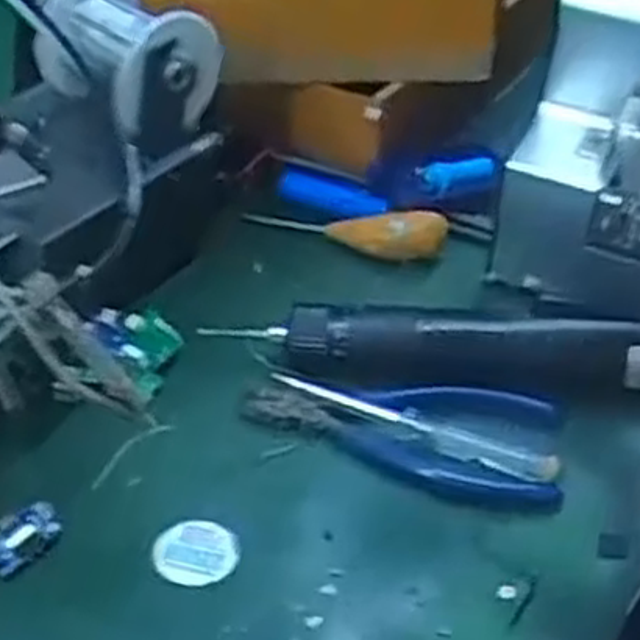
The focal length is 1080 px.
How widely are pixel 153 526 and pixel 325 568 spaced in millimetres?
79

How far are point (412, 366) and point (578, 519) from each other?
0.350ft

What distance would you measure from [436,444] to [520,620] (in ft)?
0.304

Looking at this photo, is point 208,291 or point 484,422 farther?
point 208,291

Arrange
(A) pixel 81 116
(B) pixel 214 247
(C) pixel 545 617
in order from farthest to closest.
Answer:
1. (B) pixel 214 247
2. (A) pixel 81 116
3. (C) pixel 545 617

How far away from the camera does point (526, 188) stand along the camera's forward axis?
1.777 ft

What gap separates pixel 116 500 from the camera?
492 millimetres

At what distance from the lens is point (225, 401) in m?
0.523

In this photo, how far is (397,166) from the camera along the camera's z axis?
0.632m

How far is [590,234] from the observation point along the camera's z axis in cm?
53.9

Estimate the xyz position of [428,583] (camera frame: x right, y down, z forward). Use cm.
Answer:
(4.6, 11.2, 45.9)

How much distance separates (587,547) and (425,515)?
72mm

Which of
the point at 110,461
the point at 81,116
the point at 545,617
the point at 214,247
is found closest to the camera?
the point at 545,617

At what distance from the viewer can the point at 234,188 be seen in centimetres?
62.8

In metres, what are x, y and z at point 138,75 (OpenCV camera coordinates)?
(-0.084, -0.113, 0.504)

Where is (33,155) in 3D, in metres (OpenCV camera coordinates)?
(-0.135, -0.077, 0.513)

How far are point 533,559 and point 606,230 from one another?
16.9 centimetres

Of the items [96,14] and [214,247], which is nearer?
[96,14]

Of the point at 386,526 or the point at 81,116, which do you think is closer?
the point at 386,526

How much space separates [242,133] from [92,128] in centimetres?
9.7

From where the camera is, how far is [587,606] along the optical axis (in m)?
0.450

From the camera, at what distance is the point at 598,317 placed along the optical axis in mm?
520

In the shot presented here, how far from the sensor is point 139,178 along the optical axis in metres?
0.541
